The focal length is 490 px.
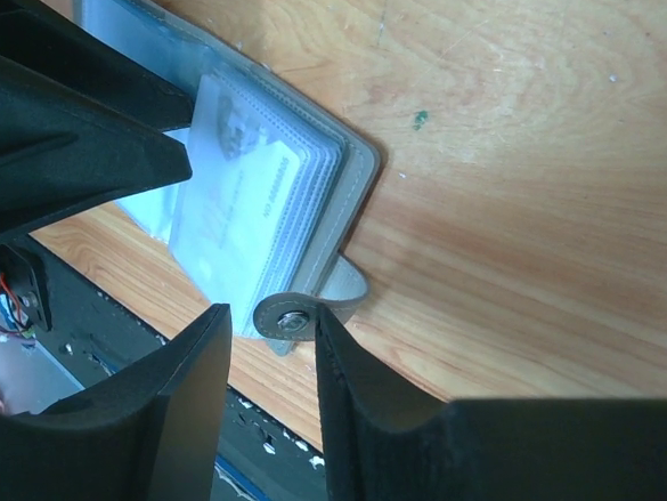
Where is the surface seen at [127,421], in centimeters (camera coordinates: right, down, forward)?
(-2.5, 2.1, 5.8)

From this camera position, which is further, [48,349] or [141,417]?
[48,349]

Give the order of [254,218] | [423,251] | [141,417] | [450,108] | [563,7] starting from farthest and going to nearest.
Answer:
[254,218] → [423,251] → [450,108] → [563,7] → [141,417]

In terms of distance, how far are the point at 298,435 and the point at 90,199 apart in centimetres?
14.6

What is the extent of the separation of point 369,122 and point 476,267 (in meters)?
0.053

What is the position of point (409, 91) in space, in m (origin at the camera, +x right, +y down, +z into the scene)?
(0.021, -0.044, 0.138)

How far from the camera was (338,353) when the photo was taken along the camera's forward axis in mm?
102

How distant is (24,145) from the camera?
5.42 inches

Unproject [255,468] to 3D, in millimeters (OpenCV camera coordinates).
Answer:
(-43, 121, 268)

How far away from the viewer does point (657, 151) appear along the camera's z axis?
4.32 inches

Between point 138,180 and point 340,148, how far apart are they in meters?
0.067

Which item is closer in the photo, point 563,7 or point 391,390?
point 391,390

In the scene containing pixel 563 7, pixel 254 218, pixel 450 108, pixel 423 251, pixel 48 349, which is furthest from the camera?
pixel 48 349

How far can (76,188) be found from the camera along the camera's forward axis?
153 mm

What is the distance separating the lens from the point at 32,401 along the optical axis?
540 mm

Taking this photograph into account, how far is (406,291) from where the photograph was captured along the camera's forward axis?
0.162 metres

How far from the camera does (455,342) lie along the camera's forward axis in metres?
0.157

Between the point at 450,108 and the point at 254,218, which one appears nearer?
the point at 450,108

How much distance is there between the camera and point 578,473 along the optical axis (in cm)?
3.1

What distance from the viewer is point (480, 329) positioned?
0.494 ft

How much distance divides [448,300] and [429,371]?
2.9 centimetres

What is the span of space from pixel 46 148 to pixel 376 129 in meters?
0.100

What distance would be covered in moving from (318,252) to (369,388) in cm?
9.0
